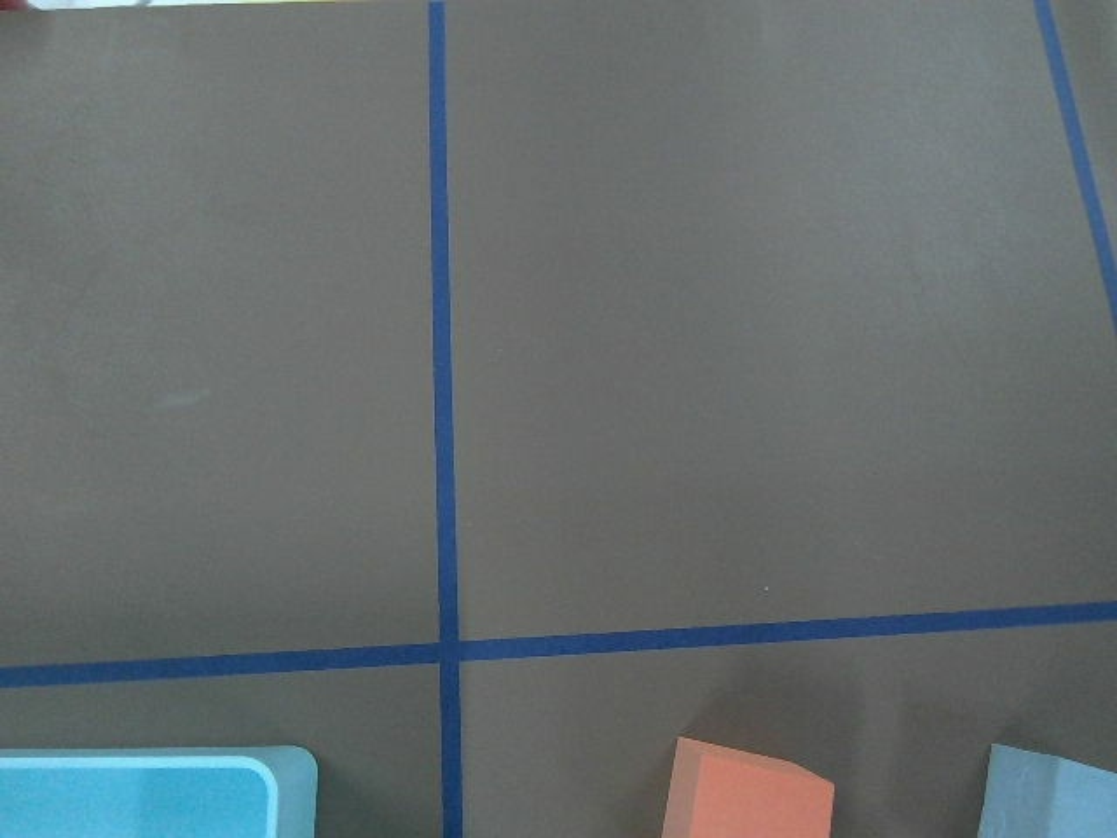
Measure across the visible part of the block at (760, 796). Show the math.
Physical span ≈ 7.6 cm
Edge pixels: (670, 787), (831, 803)
Span in pixels = √((831 − 670)² + (803 − 787)²) = 162 px
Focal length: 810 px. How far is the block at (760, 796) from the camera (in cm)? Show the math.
Distance = focal length × physical span / span in pixels = 810 × 7.6 / 162 = 38.0 cm
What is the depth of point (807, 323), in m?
0.471
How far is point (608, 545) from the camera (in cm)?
43.6
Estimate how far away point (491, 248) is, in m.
0.474
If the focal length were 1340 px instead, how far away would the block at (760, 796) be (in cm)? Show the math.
Distance = focal length × physical span / span in pixels = 1340 × 7.6 / 162 = 62.9 cm
